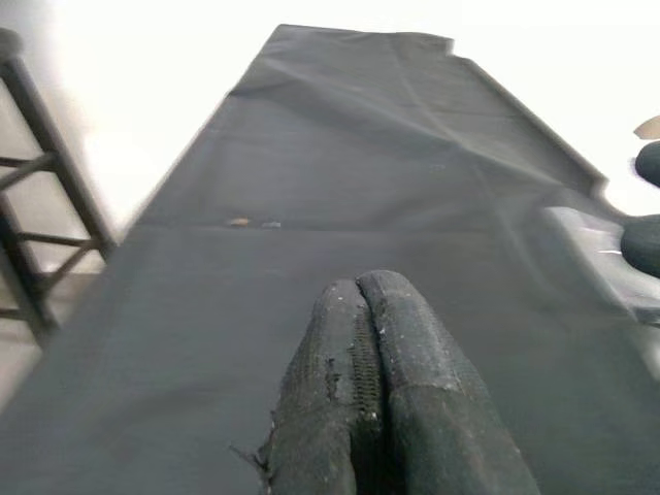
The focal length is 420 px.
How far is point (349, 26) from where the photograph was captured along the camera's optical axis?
86.3 cm

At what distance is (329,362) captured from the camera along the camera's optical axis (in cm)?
6.4

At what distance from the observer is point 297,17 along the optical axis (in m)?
0.85

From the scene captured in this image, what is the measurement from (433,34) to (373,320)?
0.94 m

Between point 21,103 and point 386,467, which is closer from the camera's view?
point 386,467

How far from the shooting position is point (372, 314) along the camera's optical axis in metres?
0.08

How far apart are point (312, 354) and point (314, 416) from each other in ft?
0.04

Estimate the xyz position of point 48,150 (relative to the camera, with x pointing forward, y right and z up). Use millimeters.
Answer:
(863, -594, 201)

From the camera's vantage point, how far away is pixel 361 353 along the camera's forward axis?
6.7 centimetres

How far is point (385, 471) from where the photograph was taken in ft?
0.19

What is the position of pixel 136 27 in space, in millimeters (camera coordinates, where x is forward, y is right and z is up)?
(861, -410, 455)

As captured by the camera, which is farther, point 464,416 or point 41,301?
point 41,301

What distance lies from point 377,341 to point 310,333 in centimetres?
1.2

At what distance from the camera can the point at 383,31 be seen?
34.23 inches

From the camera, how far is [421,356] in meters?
0.07

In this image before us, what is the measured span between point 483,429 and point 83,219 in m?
1.12

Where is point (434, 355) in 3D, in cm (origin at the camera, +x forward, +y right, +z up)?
(6.5, 1.6, -1.7)

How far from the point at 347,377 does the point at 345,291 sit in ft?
0.07

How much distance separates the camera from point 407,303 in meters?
0.08

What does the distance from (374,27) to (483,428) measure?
0.94 m

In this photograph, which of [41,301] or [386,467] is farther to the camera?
[41,301]
